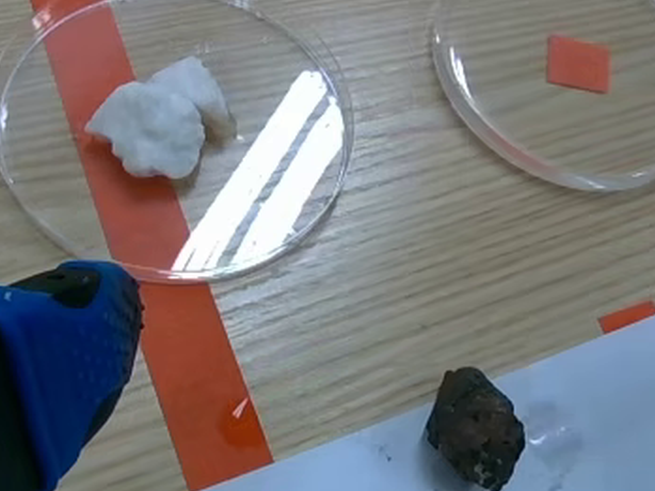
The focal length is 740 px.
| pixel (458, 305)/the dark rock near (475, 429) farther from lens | Pixel (458, 305) |
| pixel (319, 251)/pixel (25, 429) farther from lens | Pixel (319, 251) |
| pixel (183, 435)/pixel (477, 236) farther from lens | Pixel (477, 236) |
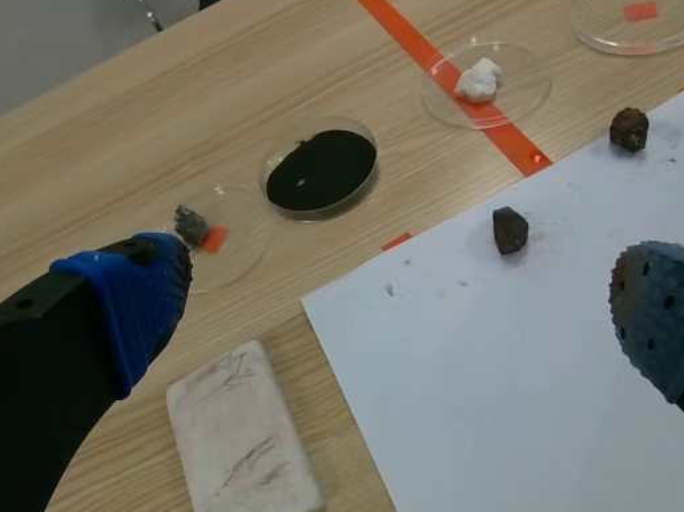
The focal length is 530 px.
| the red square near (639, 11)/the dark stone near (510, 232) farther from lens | The red square |
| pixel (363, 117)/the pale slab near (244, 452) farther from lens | Pixel (363, 117) |
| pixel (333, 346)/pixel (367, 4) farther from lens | Pixel (367, 4) |
